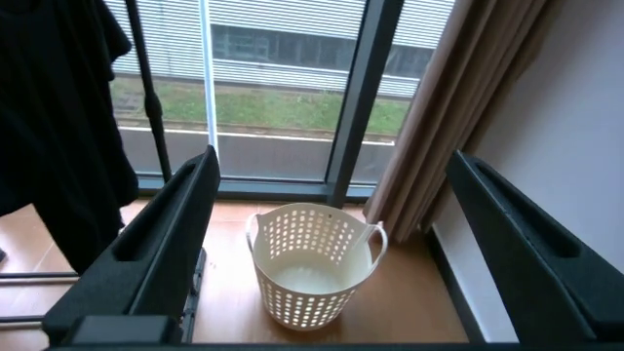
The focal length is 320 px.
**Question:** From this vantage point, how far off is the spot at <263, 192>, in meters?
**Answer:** 1.51

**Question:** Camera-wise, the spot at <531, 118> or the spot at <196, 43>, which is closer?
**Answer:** spot at <531, 118>

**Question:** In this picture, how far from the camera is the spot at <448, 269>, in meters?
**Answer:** 1.24

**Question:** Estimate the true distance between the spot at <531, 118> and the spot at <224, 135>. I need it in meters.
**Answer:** 1.15

